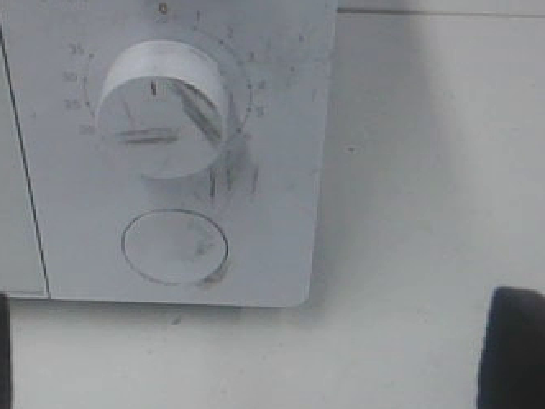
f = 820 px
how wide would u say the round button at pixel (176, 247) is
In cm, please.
Best guess: 3.5 centimetres.
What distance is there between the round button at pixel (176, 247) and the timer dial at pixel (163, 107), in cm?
My estimate is 7.1 centimetres.
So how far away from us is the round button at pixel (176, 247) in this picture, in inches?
About 10.9 inches from the camera.
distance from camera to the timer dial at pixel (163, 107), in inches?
About 8.8 inches from the camera.
